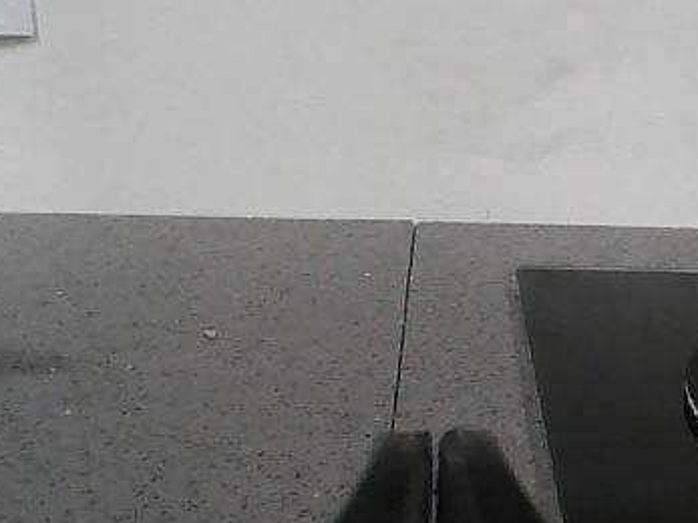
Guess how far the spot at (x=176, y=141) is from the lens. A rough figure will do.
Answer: 64 cm
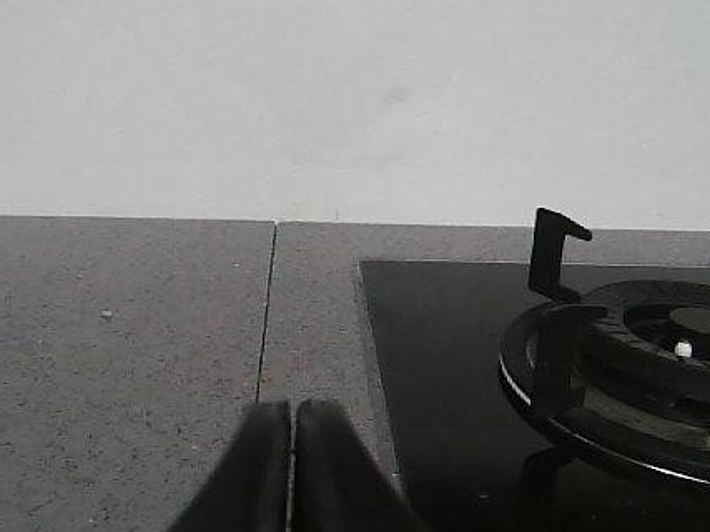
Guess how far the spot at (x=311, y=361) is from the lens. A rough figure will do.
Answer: 42 cm
